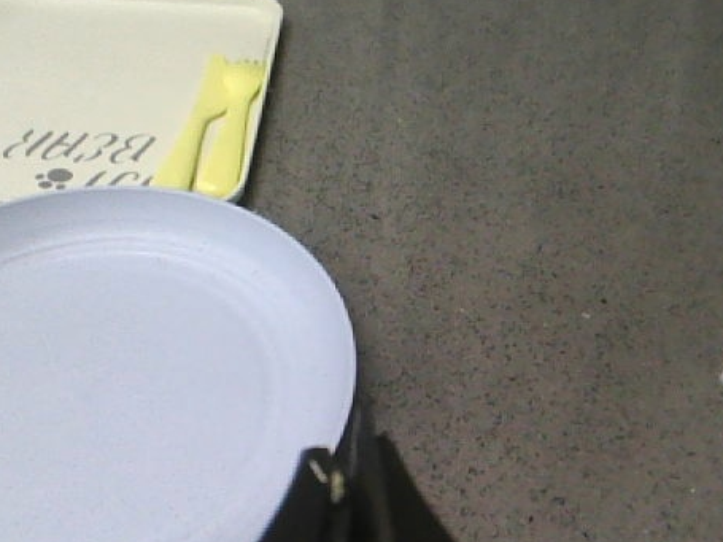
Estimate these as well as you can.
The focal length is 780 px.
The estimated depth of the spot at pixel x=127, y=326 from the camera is 360 mm.
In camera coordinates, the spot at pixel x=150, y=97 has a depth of 497 mm.
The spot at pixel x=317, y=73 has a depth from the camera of 534 mm.
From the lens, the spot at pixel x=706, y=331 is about 378 mm away.
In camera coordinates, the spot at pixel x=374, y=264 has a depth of 400 mm.
